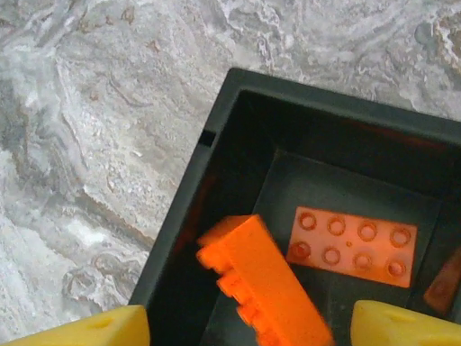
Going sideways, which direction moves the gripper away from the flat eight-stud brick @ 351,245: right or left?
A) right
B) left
B) left
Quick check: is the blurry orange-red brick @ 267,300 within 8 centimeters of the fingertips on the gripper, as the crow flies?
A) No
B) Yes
B) Yes
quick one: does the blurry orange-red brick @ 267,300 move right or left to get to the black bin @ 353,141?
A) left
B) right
B) right
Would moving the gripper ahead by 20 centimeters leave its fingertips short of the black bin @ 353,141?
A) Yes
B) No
B) No
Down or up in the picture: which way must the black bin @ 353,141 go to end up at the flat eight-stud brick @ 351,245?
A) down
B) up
A) down
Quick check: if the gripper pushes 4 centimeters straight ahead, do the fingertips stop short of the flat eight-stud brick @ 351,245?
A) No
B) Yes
B) Yes
